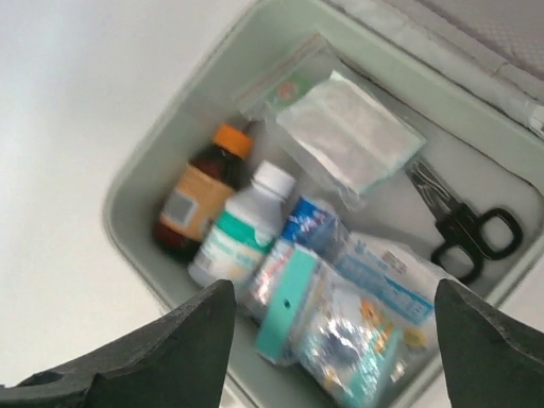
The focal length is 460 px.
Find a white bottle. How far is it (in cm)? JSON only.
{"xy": [237, 245], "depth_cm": 32.1}
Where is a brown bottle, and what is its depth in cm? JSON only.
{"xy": [208, 185], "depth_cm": 33.8}
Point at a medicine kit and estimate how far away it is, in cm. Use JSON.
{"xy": [499, 68], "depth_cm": 23.6}
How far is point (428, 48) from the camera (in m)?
0.260
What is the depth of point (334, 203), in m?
0.346
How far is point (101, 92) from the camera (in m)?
0.453
